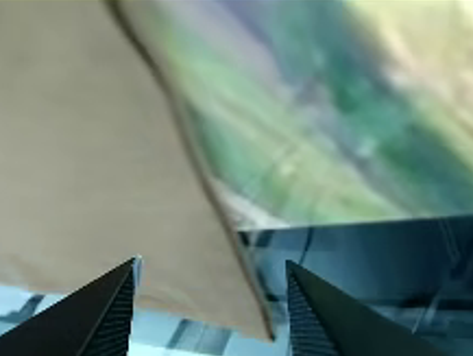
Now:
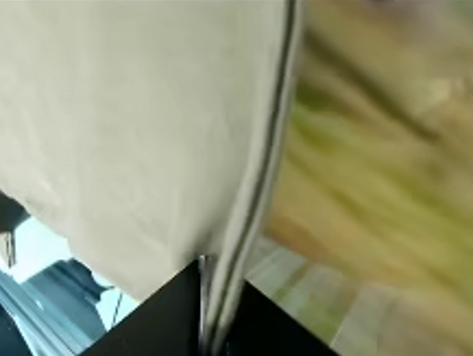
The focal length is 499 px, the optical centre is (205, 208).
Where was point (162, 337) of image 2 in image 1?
on the gripper
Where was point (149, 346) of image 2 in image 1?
on the gripper
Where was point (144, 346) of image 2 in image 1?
on the gripper
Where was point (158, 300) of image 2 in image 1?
on the gripper
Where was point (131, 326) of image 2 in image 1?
on the gripper
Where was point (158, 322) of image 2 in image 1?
on the gripper
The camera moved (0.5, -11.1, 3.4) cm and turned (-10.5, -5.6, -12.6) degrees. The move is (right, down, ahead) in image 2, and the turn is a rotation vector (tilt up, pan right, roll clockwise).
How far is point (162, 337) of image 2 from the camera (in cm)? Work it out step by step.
Match in image 1: it moves with the camera, so can't triangulate
Depth ~ 13.5 cm
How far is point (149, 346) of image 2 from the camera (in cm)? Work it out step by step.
Match in image 1: it moves with the camera, so can't triangulate
Depth ~ 13.1 cm
